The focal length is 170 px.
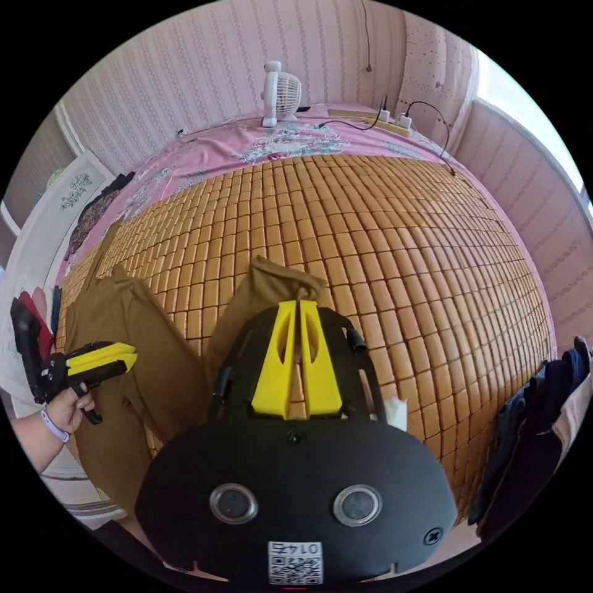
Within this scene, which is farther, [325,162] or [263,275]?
[325,162]

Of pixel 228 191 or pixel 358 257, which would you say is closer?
pixel 358 257

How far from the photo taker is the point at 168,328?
0.724 ft

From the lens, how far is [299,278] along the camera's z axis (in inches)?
9.01

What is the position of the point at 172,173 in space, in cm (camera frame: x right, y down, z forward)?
(-50.0, -51.1, 46.0)

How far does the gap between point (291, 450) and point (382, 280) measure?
0.221 m

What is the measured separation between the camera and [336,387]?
0.064m

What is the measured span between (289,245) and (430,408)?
293mm

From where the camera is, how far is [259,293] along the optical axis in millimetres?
227

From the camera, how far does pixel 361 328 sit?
0.650ft

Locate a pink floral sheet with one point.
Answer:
(290, 139)

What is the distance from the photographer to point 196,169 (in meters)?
0.420

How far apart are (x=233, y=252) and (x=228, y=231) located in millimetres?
54

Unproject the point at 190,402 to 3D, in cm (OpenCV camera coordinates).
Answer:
(-14.1, 13.0, 17.8)

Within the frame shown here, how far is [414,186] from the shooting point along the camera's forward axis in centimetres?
29.5

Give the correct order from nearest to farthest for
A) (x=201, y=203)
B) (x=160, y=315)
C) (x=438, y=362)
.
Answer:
(x=438, y=362)
(x=160, y=315)
(x=201, y=203)

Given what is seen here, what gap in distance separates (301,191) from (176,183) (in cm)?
45.6

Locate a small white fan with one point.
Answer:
(281, 92)

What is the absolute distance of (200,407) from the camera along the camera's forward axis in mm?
176
